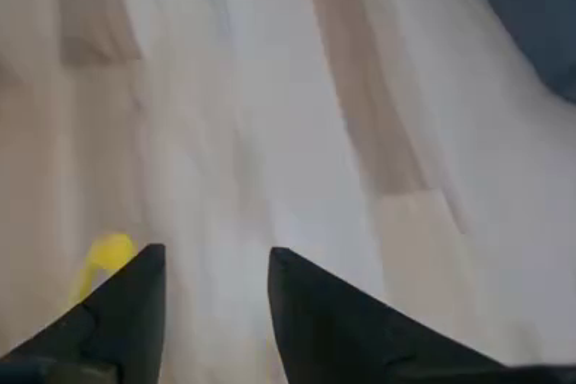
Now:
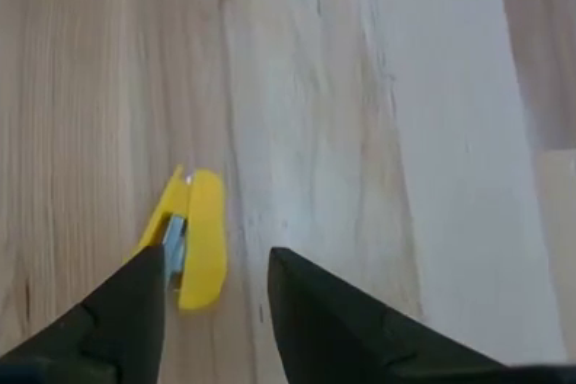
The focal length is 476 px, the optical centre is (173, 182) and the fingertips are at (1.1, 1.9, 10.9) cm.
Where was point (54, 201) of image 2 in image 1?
[20, 269]
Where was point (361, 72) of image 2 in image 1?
[238, 156]
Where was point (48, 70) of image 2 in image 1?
[13, 173]
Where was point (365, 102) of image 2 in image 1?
[242, 177]
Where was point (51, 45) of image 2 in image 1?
[14, 155]
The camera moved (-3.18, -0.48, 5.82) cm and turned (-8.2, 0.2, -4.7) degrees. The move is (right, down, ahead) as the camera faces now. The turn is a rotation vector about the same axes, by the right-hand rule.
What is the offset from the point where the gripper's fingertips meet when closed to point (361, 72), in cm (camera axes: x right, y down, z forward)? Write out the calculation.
Same point in image 1: (238, 156)
Lens distortion: small
Corrected for the turn = (238, 156) rotated by (8.2, -0.2, 4.7) degrees = (242, 92)
Disparity in x = 242 − 361 = -119 px
Pixels from centre = 242 − 173 = 69 px
Depth = (focal length × move right − pixels from centre × move ahead) / disparity = (476 × (-3.18) − 69 × 5.82) / (-119) = (-1513.68 − 401.58) / (-119) = -1915.26 / (-119) = 16.1 cm
Right of the camera = (x − centre x) × depth / focal length = (361 − 173) × 16.1 / 476 = 6.4 cm
Down from the camera = (y − centre y) × depth / focal length = (72 − 182) × 16.1 / 476 = -3.7 cm
From the fingertips = (right, down, depth) − fingertips = (6.4, -3.7, 16.1) − (1.1, 1.9, 10.9) = (5.3, -5.6, 5.2) cm
If I closed now, would that point be between the fingertips? no
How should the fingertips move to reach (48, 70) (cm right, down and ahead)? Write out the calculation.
Same point in image 1: (13, 173)
Lens distortion: small
Corrected for the turn = (13, 173) rotated by (8.2, -0.2, 4.7) degrees = (13, 91)
Disparity in x = 13 − 48 = -35 px
Pixels from centre = 13 − 173 = -160 px
Depth = (focal length × move right − pixels from centre × move ahead) / disparity = (476 × (-3.18) − (-160) × 5.82) / (-35) = (-1513.68 − (-931.2)) / (-35) = -582.48 / (-35) = 16.6 cm
Right of the camera = (x − centre x) × depth / focal length = (48 − 173) × 16.6 / 476 = -4.4 cm
Down from the camera = (y − centre y) × depth / focal length = (70 − 182) × 16.6 / 476 = -3.9 cm
From the fingertips = (right, down, depth) − fingertips = (-4.4, -3.9, 16.6) − (1.1, 1.9, 10.9) = (-5.5, -5.8, 5.7) cm
If I closed now, would that point be between the fingertips? no
